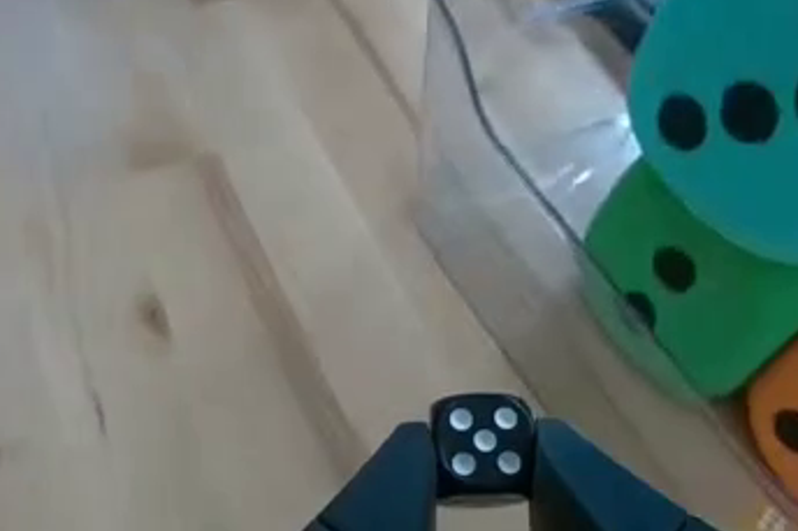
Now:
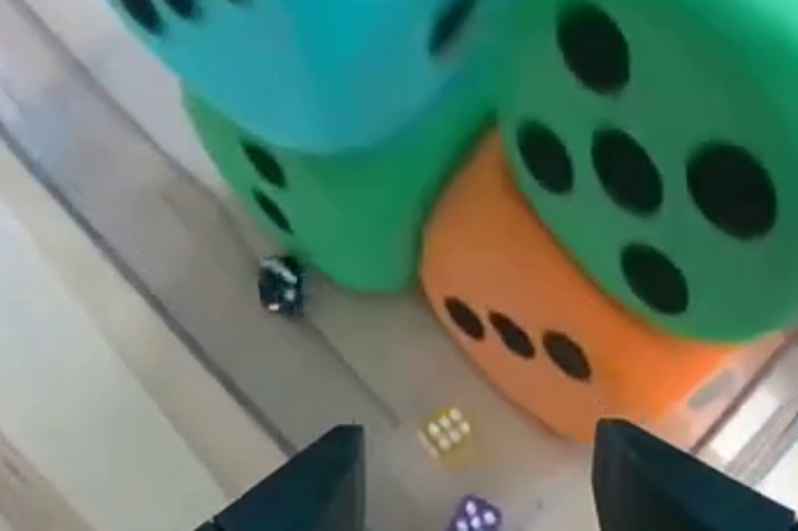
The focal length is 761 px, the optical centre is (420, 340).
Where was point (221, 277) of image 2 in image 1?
[561, 359]
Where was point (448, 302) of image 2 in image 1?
[779, 415]
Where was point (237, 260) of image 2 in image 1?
[574, 349]
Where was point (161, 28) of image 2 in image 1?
[695, 147]
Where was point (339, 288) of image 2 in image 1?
[662, 388]
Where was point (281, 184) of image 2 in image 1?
[682, 287]
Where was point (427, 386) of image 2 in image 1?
[732, 489]
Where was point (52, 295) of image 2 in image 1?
[422, 341]
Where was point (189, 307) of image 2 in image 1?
[533, 377]
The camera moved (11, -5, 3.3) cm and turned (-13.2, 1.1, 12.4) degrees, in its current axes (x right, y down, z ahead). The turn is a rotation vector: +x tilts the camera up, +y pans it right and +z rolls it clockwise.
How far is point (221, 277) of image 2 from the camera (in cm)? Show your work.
Same point in image 1: (561, 359)
Lens distortion: small
With the camera's turn undone = (561, 359) rotated by (13.2, -1.1, -12.4) degrees = (531, 153)
Parallax in x = 531 - 221 = 310 px
Pixels from centre = 531 - 420 = 111 px
Depth = (focal length * move right - pixels from centre * move ahead) / parallax = (761 * 11 - 111 * 3.3) / 310 = (8371 - 366.3) / 310 = 8004.7 / 310 = 25.8 cm
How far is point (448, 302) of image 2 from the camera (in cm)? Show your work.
Same point in image 1: (779, 415)
Lens distortion: small
With the camera's turn undone = (779, 415) rotated by (13.2, -1.1, -12.4) degrees = (755, 162)
Parallax in x = 755 - 448 = 307 px
Pixels from centre = 755 - 420 = 335 px
Depth = (focal length * move right - pixels from centre * move ahead) / parallax = (761 * 11 - 335 * 3.3) / 307 = (8371 - 1105.5) / 307 = 7265.5 / 307 = 23.7 cm
